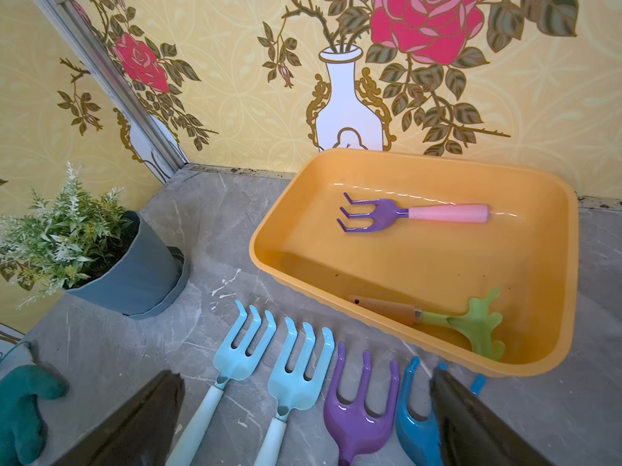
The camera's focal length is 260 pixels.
the surface at <435, 273> further than 20 cm from cam
Write 1 for yes and 0 for no.
1
What depth does the camera see the surface at <170, 377> at?
approx. 8.9 cm
How far from the surface at <53, 270> is the surface at <435, 235>?
approx. 51.0 cm
Checking: how far is the surface at <540, 244> from my camera right now?
approx. 34.6 cm
So how far away from us is the surface at <435, 235> in this picture?
approx. 39.5 cm
distance camera the surface at <101, 414>
approx. 34.7 cm
